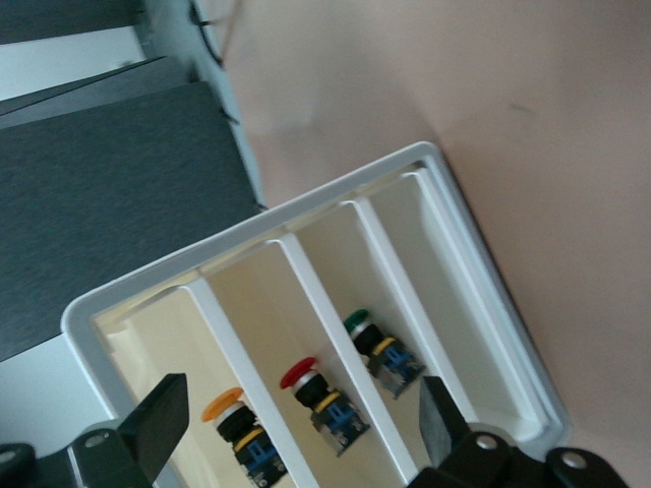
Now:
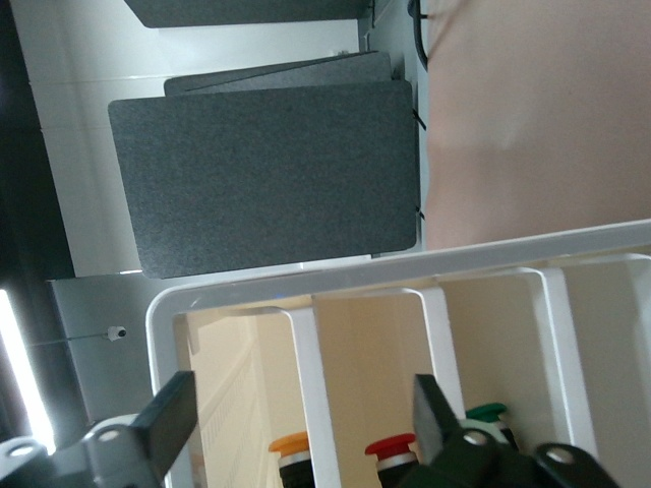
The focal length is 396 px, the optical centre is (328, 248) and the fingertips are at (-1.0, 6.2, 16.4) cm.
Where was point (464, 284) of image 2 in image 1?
[307, 227]
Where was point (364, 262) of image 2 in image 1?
[230, 229]
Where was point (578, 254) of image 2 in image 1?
[372, 183]
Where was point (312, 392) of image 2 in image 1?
[232, 348]
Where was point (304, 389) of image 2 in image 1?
[224, 349]
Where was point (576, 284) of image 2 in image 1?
[378, 204]
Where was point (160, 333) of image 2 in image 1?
[85, 343]
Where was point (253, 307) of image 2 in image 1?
[154, 292]
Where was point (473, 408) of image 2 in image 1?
[346, 319]
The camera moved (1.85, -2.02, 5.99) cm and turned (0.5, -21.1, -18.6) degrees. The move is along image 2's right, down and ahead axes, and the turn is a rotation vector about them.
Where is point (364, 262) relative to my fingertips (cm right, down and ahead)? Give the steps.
Match in image 1: (230, 229)
Lens distortion: small
Without the rotation = (230, 229) rotated by (-0.5, 21.1, 18.6) degrees = (386, 227)
Shift in y = 227 - 262 = -35 px
Pixels from centre = 227 - 248 = -21 px
Depth = (focal length * move down - pixels from centre * move ahead) / shift = (396 * (-2.02) - (-21) * 5.99) / (-35) = (-799.92 - (-125.79)) / (-35) = -674.13 / (-35) = 19.3 cm
Right of the camera = (x - centre x) * depth / focal length = (364 - 328) * 19.3 / 396 = 1.8 cm
Down from the camera = (y - centre y) * depth / focal length = (262 - 248) * 19.3 / 396 = 0.7 cm
From the fingertips = (right, down, depth) - fingertips = (1.8, 0.7, 19.3) - (-1.0, 6.2, 16.4) = (2.8, -5.5, 2.9) cm
Between the fingers? no
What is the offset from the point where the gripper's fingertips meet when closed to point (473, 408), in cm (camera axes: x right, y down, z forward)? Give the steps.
Match in image 1: (346, 319)
Lens distortion: small
Without the rotation = (346, 319) rotated by (-0.5, 21.1, 18.6) degrees = (472, 355)
Shift in y = 355 - 408 = -53 px
Pixels from centre = 355 - 248 = 107 px
Depth = (focal length * move down - pixels from centre * move ahead) / shift = (396 * (-2.02) - 107 * 5.99) / (-53) = (-799.92 - 640.93) / (-53) = -1440.85 / (-53) = 27.2 cm
Right of the camera = (x - centre x) * depth / focal length = (473 - 328) * 27.2 / 396 = 10.0 cm
Down from the camera = (y - centre y) * depth / focal length = (408 - 248) * 27.2 / 396 = 11.0 cm
From the fingertips = (right, down, depth) - fingertips = (10.0, 11.0, 27.2) - (-1.0, 6.2, 16.4) = (11.0, 4.8, 10.8) cm
Between the fingers? no
